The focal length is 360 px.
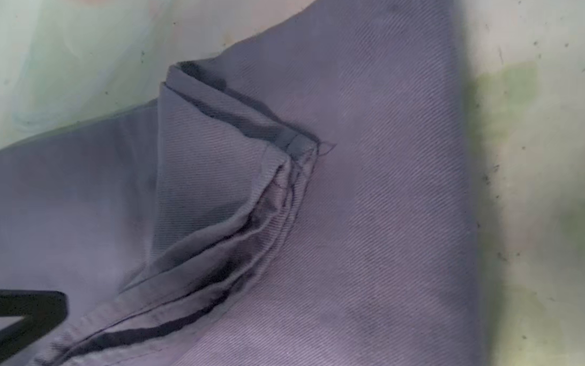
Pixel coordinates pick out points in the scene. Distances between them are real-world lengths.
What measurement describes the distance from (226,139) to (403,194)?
9.4 cm

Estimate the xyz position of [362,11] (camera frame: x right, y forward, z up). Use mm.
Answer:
(33, 172, 71)

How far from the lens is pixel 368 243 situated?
154mm

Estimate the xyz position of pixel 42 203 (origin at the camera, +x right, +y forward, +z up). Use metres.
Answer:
(-0.197, 0.322, -0.018)

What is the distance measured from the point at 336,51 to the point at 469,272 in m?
0.111

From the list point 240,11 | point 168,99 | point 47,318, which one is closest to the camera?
point 47,318

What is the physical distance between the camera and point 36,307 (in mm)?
157

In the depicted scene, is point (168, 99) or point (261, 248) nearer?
point (261, 248)

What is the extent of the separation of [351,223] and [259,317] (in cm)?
6.4

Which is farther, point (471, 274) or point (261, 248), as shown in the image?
point (261, 248)

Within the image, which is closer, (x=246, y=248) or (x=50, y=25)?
(x=246, y=248)

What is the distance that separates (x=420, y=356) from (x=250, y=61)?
163mm

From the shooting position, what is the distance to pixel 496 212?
145 mm

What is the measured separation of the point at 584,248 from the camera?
126 millimetres

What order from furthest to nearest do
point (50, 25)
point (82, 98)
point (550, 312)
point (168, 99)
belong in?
point (50, 25), point (82, 98), point (168, 99), point (550, 312)

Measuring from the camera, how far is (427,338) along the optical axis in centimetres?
13.6

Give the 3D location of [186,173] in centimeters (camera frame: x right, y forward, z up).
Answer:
(-5.5, 20.7, 0.3)

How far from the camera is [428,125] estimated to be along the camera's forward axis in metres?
0.149

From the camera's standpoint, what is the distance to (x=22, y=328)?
0.508 feet

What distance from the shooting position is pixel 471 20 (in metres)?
0.164

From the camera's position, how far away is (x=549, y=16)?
0.147 metres

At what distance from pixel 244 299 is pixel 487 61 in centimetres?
15.4

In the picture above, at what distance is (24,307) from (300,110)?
5.48 inches
